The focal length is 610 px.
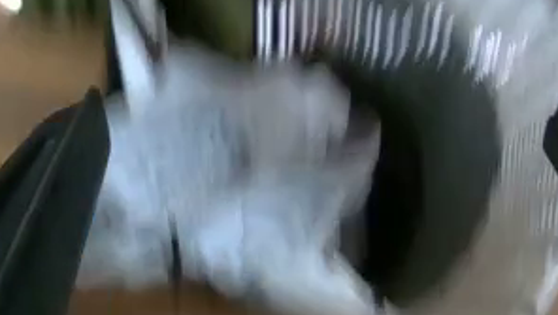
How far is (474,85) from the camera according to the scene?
1.895 ft

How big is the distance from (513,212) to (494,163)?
0.229ft

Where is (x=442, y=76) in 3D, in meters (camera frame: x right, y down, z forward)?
(0.166, -0.082, 0.617)

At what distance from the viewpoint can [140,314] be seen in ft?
2.379

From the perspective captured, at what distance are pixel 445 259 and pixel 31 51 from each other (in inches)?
23.53

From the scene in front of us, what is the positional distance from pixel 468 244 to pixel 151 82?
343 mm

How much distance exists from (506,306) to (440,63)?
27.5cm

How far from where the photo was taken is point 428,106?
0.651m

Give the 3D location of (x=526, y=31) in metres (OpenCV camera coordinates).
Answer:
(0.204, -0.104, 0.497)

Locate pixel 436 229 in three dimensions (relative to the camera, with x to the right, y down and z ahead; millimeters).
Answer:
(170, 77, 655)

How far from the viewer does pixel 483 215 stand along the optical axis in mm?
559

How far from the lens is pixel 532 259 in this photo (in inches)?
16.83

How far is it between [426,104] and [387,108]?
0.061 m

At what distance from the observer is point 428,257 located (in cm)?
64.7

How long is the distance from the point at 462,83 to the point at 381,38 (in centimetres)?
11.6

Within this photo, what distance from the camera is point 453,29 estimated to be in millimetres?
579

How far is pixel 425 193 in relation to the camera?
2.290 ft

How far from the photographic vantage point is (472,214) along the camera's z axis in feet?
1.914
